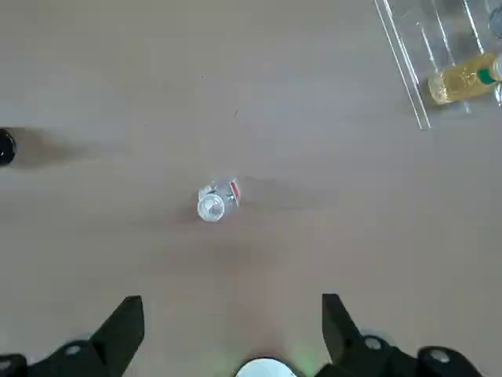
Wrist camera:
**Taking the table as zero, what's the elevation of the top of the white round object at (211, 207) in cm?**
Its top is 19.5cm up.

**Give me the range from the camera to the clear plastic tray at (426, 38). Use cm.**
58.4cm from the camera.

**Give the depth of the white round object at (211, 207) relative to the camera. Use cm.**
Somewhere near 45.8cm.

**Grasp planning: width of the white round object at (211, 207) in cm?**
Approximately 4.1cm.

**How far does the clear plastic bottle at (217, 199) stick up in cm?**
I'd say 19.5cm.

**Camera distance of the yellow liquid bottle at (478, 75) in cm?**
Somewhere near 50.0cm.

